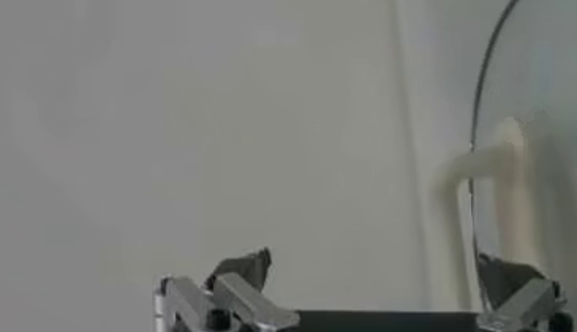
Looking at this photo, what's the depth of the surface at <21, 239>?
[A] 38.8 cm
[B] 59.7 cm
[C] 16.4 cm
[D] 25.2 cm
[B] 59.7 cm
Let me know the depth of the surface at <452, 155>.
[A] 46.0 cm
[B] 21.4 cm
[A] 46.0 cm
What's the z-distance of the surface at <154, 79> from the camera?
[A] 61.5 cm
[B] 13.1 cm
[C] 28.4 cm
[A] 61.5 cm
Distance from the surface at <154, 79> to the surface at <452, 155>?
[A] 35.0 cm
[B] 93.0 cm
[C] 57.1 cm
[A] 35.0 cm
